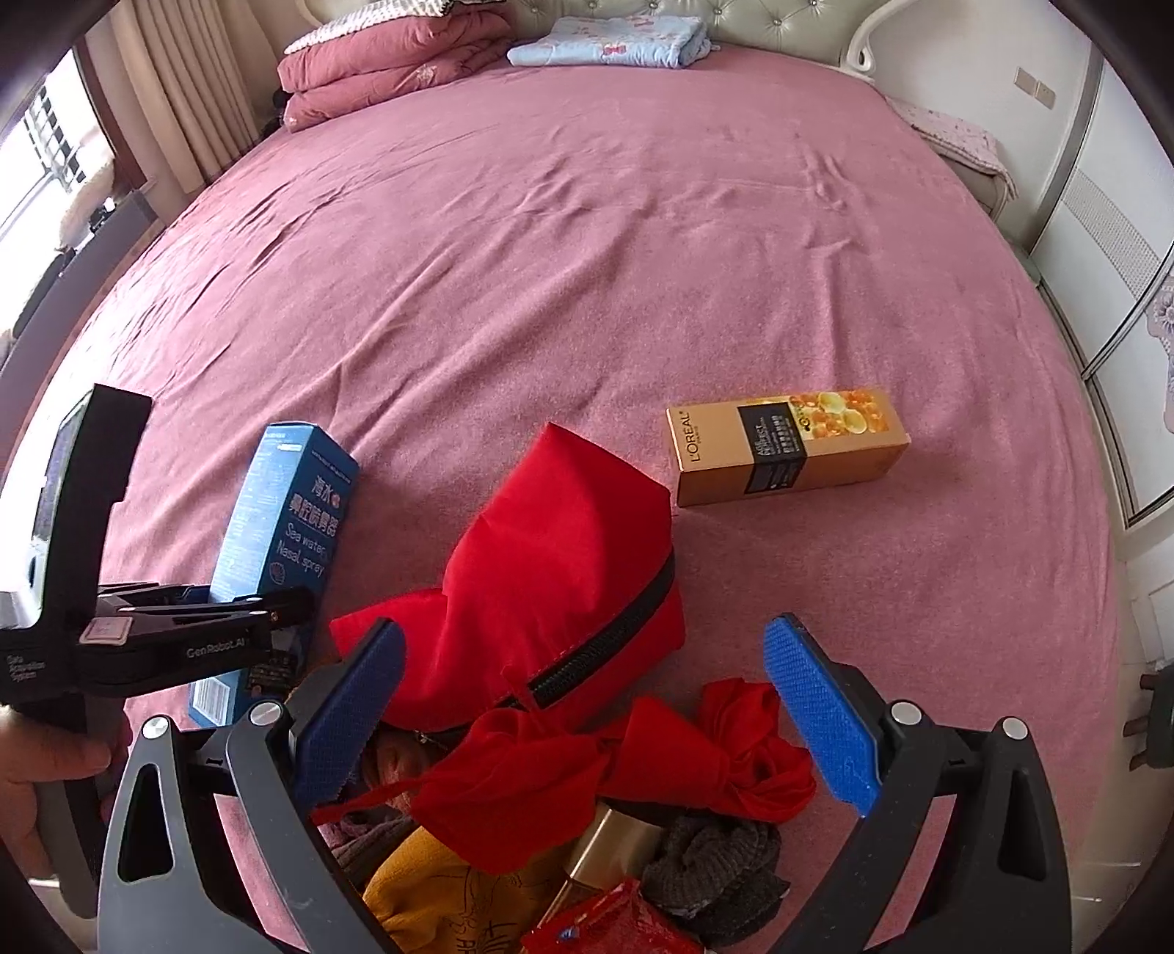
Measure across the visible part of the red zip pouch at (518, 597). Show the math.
Physical size: about 8.4 cm
Edges: (462, 536), (611, 700)
Size in pixels = sqrt((611 - 462)^2 + (700 - 536)^2) = 222 px
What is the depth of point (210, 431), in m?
0.273
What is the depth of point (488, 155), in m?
0.423
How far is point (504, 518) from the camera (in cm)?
16.7
